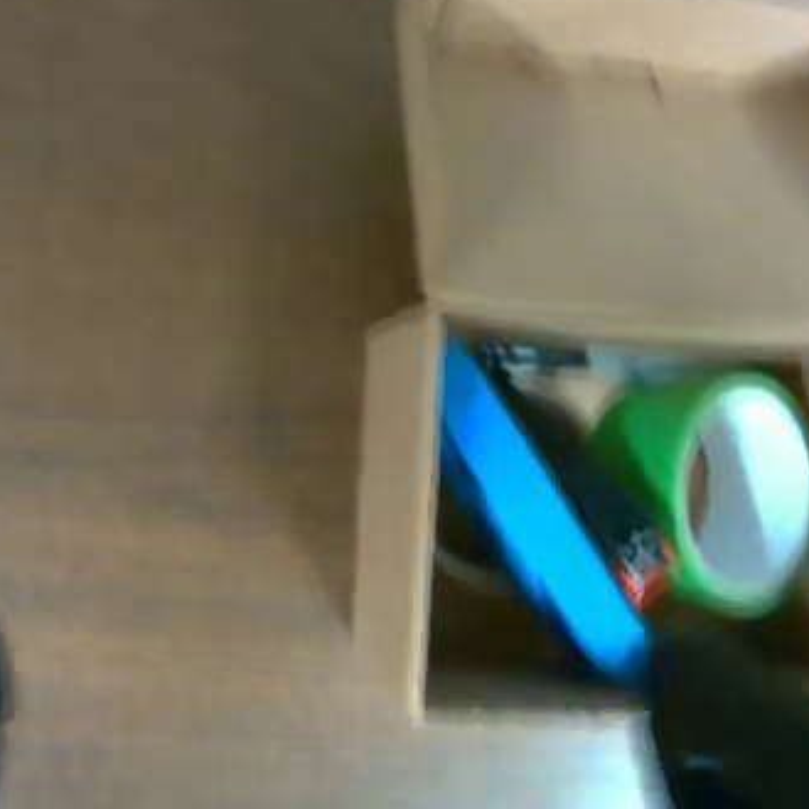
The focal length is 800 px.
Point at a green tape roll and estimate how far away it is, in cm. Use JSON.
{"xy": [726, 461], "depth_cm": 35.4}
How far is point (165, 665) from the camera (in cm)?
33.8
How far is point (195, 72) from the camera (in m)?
0.352
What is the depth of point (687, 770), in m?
0.083
